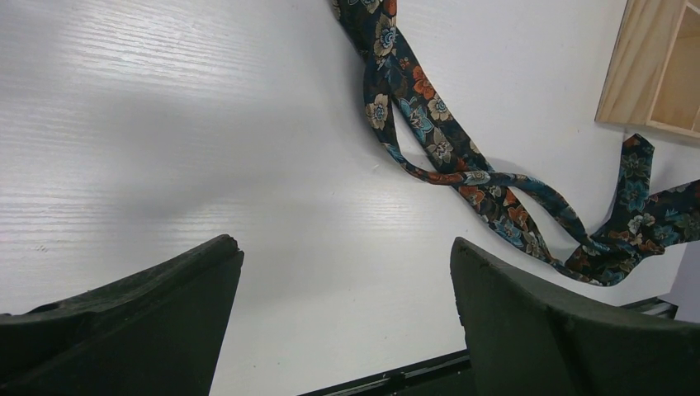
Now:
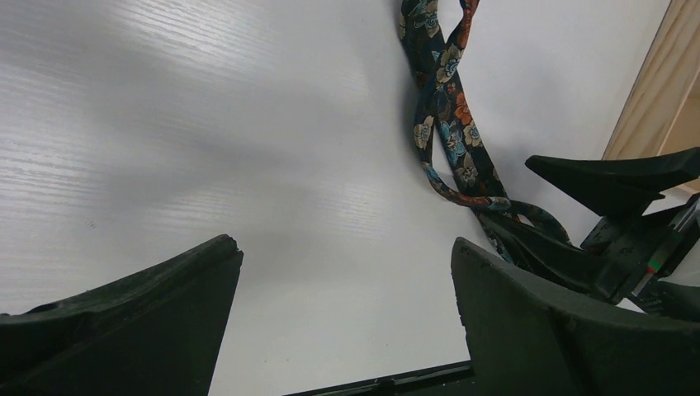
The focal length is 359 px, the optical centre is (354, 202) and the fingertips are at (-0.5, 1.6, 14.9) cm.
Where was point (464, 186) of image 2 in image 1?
[439, 164]
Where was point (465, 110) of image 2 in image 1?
[425, 83]
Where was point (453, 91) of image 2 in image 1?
[407, 65]
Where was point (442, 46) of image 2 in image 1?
[376, 18]
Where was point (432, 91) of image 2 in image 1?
[375, 66]
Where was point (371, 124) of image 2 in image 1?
[322, 112]
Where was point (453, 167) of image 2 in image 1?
[423, 145]
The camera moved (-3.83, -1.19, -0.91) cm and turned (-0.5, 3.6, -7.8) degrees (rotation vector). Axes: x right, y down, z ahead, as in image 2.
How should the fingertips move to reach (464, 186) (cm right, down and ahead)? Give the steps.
Same point in image 1: (439, 164)
Lens distortion: small
Corrected for the turn = (439, 164) rotated by (0.5, -3.6, 7.8) degrees = (420, 172)
Parallax in x = 420 − 464 = -44 px
Pixels from centre = 420 − 354 = 66 px
Depth = (focal length × move right − pixels from centre × move ahead) / parallax = (359 × (-3.83) − 66 × (-0.91)) / (-44) = (-1374.97 − (-60.06)) / (-44) = -1314.91 / (-44) = 29.9 cm
Right of the camera = (x − centre x) × depth / focal length = (464 − 354) × 29.9 / 359 = 9.2 cm
Down from the camera = (y − centre y) × depth / focal length = (186 − 202) × 29.9 / 359 = -1.3 cm
From the fingertips = (right, down, depth) − fingertips = (9.2, -1.3, 29.9) − (-0.5, 1.6, 14.9) = (9.7, -2.9, 15.0) cm
Between the fingers? no
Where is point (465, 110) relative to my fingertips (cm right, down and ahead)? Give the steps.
Same point in image 1: (425, 83)
Lens distortion: small
Corrected for the turn = (425, 83) rotated by (0.5, -3.6, 7.8) degrees = (418, 90)
Parallax in x = 418 − 465 = -47 px
Pixels from centre = 418 − 354 = 64 px
Depth = (focal length × move right − pixels from centre × move ahead) / parallax = (359 × (-3.83) − 64 × (-0.91)) / (-47) = (-1374.97 − (-58.24)) / (-47) = -1316.73 / (-47) = 28.0 cm
Right of the camera = (x − centre x) × depth / focal length = (465 − 354) × 28.0 / 359 = 8.7 cm
Down from the camera = (y − centre y) × depth / focal length = (110 − 202) × 28.0 / 359 = -7.2 cm
From the fingertips = (right, down, depth) − fingertips = (8.7, -7.2, 28.0) − (-0.5, 1.6, 14.9) = (9.2, -8.8, 13.1) cm
Between the fingers? no
